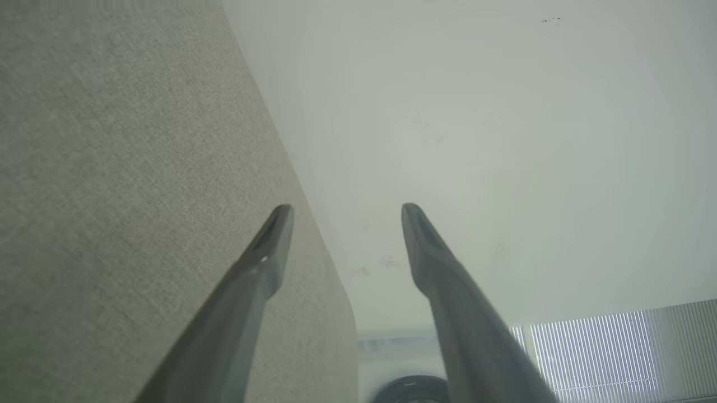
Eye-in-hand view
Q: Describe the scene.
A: Two grey gripper fingers reach in from the bottom of a tilted view. A plain beige-grey textured surface fills the left, and a smooth pale surface fills much of the right. At the lower right there is a panel with fine ribs, and a dark rounded object is partly visible at the bottom.
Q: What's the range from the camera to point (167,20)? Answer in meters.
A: 0.211 m.
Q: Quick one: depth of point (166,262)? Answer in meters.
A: 0.173 m.
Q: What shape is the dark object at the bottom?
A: Rounded, with a curved top edge
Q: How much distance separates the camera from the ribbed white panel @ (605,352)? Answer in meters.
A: 1.002 m.
